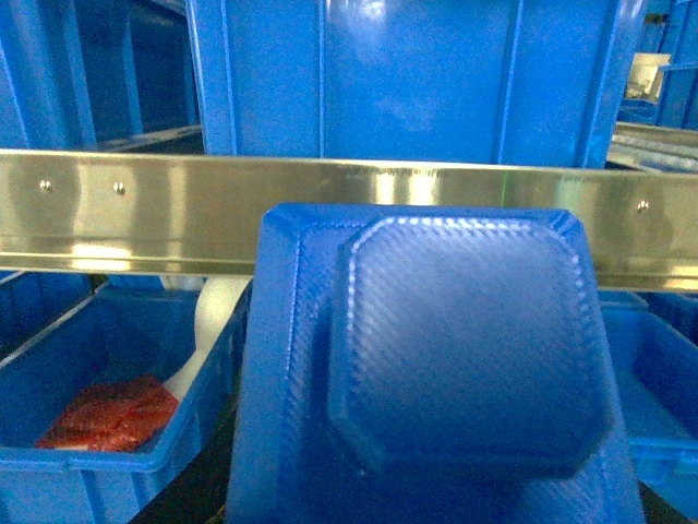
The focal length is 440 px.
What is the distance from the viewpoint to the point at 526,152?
34.3 cm

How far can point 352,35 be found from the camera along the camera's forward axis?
305 millimetres

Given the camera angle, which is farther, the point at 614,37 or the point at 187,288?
the point at 187,288

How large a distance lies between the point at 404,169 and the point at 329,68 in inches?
3.53

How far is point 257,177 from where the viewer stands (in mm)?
313

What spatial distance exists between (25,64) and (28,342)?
1.964ft

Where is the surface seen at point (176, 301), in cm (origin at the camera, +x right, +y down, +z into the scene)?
(-38.8, 6.2, 93.5)

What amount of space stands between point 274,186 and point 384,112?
0.325ft

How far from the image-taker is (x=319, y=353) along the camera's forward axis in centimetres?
6.8

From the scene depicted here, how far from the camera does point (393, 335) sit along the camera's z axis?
6.2 cm

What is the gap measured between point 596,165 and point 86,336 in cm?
95.6

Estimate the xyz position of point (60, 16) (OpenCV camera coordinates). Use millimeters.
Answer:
(-245, -211, 361)

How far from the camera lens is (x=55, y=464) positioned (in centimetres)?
49.2

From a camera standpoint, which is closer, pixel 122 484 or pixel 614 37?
pixel 614 37

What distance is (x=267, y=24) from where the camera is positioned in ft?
0.982

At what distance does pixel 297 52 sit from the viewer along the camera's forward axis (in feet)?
1.005

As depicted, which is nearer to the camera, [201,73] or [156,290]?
[201,73]

